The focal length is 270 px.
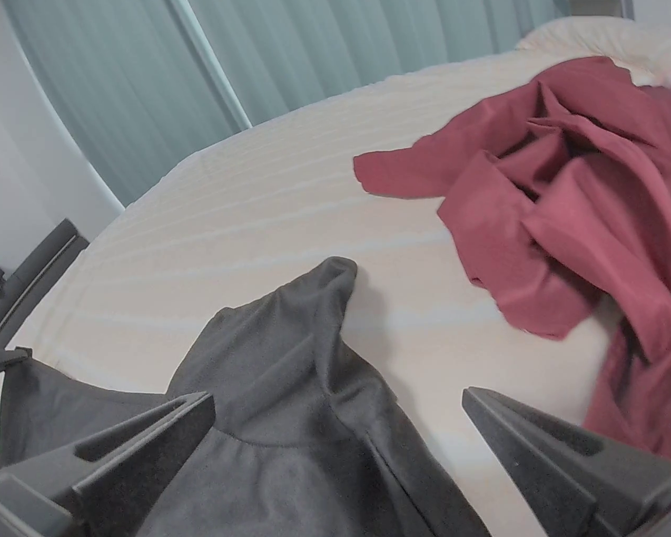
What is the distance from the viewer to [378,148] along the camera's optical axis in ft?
1.245

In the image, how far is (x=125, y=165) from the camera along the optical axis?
1684mm

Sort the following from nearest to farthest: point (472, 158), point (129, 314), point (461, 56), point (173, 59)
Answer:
point (472, 158) → point (129, 314) → point (461, 56) → point (173, 59)

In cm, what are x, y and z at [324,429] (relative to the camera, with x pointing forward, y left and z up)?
(12.6, 0.5, -8.1)

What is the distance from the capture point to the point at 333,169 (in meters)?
0.382

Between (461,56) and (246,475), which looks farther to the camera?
(461,56)

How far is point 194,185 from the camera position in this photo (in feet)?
2.242

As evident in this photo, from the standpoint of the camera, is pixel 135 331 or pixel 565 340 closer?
pixel 565 340

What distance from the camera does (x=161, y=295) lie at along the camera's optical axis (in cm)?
30.9

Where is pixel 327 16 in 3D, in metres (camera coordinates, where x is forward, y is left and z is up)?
(0.931, 0.029, 1.113)

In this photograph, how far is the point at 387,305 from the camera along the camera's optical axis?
7.17 inches

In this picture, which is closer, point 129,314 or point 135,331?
point 135,331

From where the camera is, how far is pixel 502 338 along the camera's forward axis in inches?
5.36

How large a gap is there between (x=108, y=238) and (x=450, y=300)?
0.992 metres

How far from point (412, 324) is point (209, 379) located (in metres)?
0.138

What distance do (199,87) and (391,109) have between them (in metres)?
1.337

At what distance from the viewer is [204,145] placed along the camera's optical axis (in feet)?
4.978

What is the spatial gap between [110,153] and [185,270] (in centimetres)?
212.5

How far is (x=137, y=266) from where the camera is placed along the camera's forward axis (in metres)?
0.418

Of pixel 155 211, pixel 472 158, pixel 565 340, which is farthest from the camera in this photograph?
pixel 155 211

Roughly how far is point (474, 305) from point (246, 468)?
0.530 ft

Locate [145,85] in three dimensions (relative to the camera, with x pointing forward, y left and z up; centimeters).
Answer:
(126.5, 118.3, 112.8)

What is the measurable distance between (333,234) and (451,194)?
11.9 centimetres
